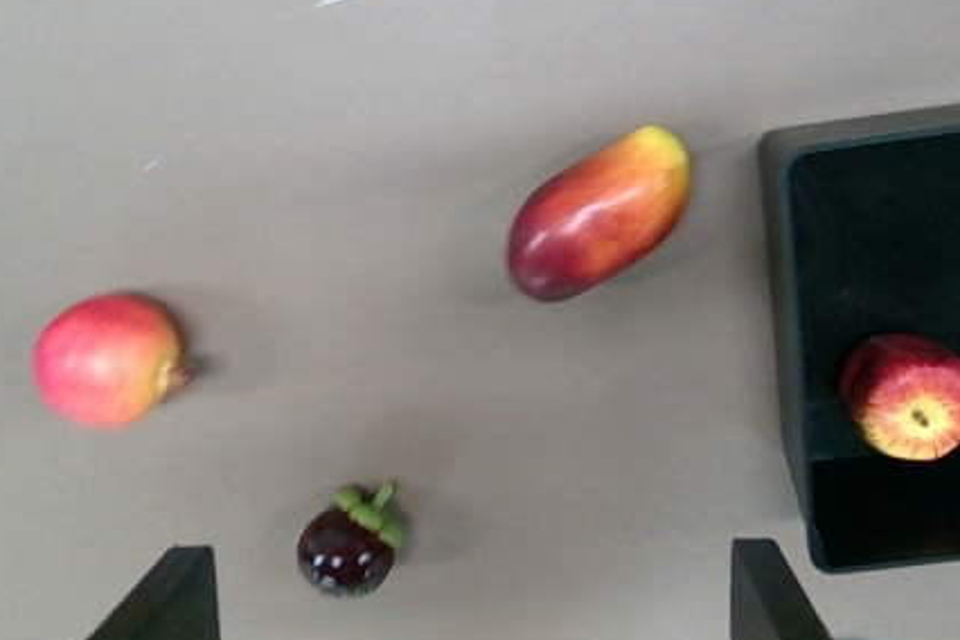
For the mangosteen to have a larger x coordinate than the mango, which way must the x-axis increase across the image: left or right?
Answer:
Left.
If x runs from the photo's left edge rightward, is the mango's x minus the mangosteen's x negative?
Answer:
No.
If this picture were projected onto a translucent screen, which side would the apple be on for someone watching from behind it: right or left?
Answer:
Left.
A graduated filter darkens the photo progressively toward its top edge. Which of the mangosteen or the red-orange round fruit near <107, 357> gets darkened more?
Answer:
The red-orange round fruit.
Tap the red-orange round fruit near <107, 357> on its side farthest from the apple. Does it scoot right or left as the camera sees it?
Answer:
Right.
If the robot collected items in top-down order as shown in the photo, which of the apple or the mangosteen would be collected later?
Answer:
The mangosteen.
